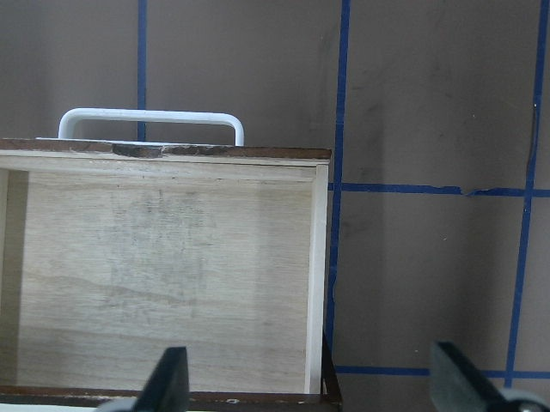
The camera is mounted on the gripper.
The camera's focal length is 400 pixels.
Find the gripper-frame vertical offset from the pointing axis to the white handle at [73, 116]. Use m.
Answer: 0.120 up
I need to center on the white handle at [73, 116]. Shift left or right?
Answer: left
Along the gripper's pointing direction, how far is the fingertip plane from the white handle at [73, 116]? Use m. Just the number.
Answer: 0.202
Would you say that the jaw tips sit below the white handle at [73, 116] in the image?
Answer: yes
